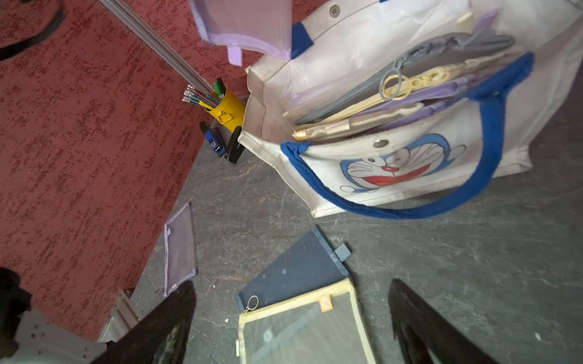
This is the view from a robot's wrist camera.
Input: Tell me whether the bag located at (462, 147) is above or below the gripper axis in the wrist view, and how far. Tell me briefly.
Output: I'd say 1.9 centimetres up.
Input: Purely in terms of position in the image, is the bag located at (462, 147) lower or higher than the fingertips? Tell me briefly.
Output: The bag located at (462, 147) is higher in the image.
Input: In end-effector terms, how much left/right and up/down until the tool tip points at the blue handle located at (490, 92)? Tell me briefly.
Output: Go 13.2 centimetres right and 7.5 centimetres up.
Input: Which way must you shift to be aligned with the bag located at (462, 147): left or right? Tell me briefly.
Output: Right for the bag located at (462, 147).
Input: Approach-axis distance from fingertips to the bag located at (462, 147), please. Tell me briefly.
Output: 14.5 centimetres more.
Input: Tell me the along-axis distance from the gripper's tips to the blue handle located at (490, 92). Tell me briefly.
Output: 8.1 centimetres.
